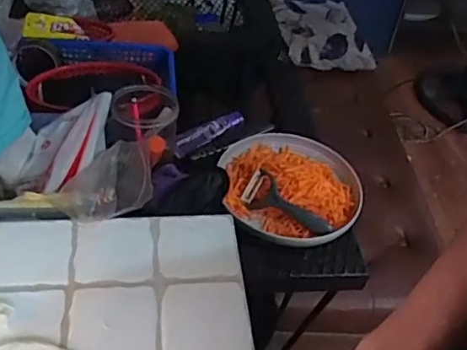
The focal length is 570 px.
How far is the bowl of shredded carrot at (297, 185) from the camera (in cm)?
87.3
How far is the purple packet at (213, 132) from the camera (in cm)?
98.1
